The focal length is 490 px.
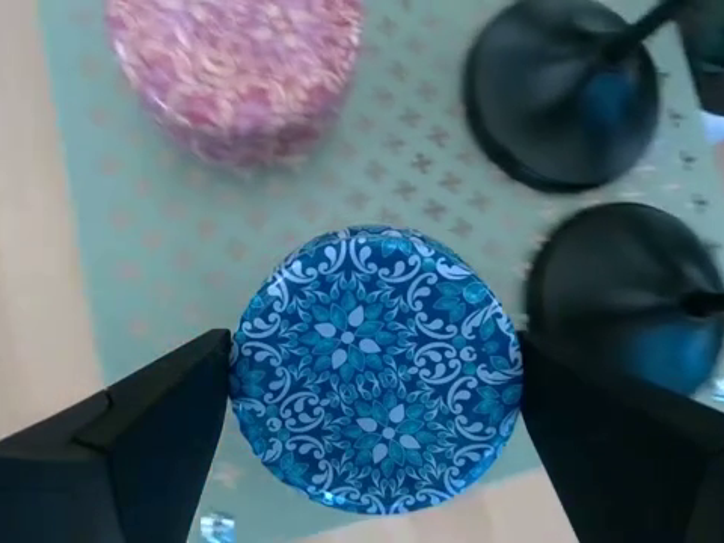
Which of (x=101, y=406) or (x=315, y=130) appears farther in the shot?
(x=315, y=130)

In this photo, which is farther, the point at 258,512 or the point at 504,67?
the point at 504,67

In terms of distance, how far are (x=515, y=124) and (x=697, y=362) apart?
3.55 inches

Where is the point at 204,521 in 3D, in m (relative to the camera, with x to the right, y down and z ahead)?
(-0.044, 0.070, 0.134)

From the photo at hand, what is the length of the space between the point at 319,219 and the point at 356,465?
0.247ft

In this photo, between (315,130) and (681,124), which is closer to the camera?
(315,130)

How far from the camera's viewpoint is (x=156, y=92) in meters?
0.108

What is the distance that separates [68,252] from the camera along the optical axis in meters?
0.257

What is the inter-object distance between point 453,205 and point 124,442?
12.4cm

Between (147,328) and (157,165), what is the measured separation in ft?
0.158

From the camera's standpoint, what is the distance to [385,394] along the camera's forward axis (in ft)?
0.322

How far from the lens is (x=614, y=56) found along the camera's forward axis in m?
0.144

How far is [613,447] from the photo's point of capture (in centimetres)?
7.6

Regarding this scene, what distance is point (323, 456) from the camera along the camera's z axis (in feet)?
0.329

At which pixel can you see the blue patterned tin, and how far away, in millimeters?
(376, 367), 97 millimeters

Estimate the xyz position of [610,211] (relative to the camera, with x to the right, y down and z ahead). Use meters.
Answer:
(0.079, -0.019, 0.161)

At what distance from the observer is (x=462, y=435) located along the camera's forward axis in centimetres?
9.9

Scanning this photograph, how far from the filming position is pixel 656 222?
15.9 centimetres

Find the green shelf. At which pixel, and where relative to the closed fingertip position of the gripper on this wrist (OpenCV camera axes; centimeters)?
[138,294], offset (-6.8, -1.1, 2.7)
